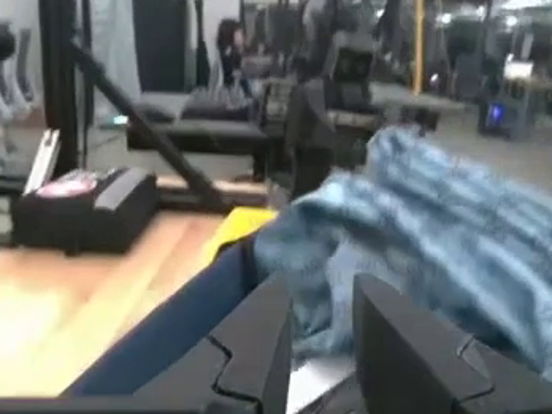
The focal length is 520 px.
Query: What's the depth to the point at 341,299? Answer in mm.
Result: Depth: 210 mm.
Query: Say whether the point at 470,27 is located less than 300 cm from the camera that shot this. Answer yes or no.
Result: No.
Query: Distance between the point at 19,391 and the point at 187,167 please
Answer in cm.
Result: It comes to 41.9 cm.
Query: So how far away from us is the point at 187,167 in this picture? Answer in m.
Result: Close to 0.741 m.
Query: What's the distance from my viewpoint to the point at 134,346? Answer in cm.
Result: It's about 21.6 cm away.
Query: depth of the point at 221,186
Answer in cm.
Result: Around 85.8 cm.
